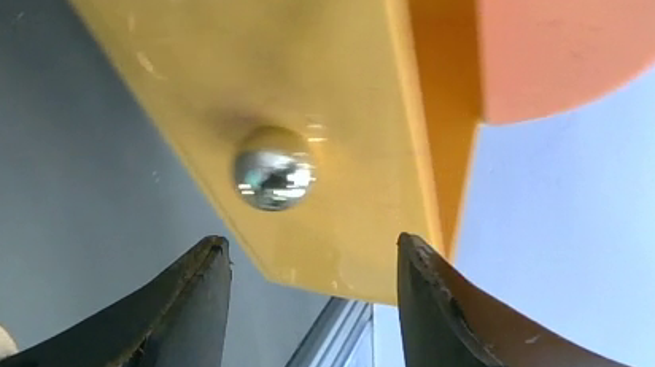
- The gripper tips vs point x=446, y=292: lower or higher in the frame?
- Higher
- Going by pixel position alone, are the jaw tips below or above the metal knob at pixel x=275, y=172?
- Below
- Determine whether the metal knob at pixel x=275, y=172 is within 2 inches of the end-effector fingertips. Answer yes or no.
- Yes
